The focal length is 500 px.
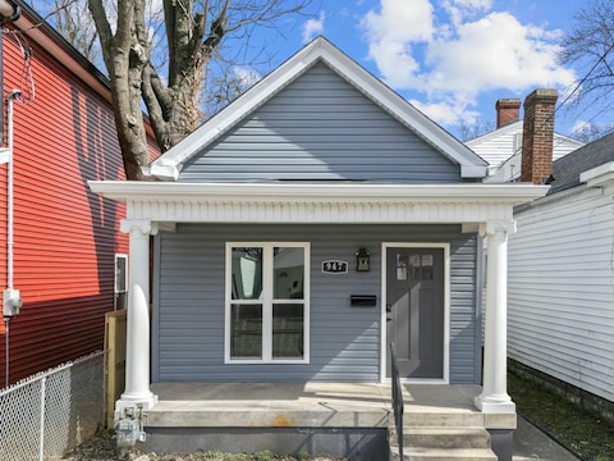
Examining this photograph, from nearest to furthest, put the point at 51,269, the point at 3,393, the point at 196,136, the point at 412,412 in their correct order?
the point at 3,393 → the point at 412,412 → the point at 196,136 → the point at 51,269

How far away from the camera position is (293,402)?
675 cm

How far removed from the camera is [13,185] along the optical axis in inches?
320

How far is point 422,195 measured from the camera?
21.1ft

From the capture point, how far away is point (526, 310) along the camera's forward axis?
11385mm

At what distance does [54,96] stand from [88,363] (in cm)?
537

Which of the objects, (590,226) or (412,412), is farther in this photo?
(590,226)

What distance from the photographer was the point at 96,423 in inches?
290

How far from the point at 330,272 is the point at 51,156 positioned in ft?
19.5

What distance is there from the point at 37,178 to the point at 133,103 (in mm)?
2414

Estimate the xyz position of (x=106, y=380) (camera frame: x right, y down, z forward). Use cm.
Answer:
(-296, 222, 735)

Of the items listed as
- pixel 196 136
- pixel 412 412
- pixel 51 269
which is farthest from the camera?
pixel 51 269

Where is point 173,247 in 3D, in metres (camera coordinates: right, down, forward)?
(-2.08, 0.27, 7.79)

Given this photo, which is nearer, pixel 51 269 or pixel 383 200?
pixel 383 200

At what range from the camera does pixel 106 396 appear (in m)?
7.41

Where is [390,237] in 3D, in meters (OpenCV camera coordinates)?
(1.30, 0.11, 7.88)

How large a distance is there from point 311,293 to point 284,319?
0.58m

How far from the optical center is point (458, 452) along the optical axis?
6.10m

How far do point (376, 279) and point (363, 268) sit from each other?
0.28 metres

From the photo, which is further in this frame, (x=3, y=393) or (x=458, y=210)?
(x=458, y=210)

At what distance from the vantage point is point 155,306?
7.72 m

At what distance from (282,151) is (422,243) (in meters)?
2.60

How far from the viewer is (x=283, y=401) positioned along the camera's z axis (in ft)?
22.3
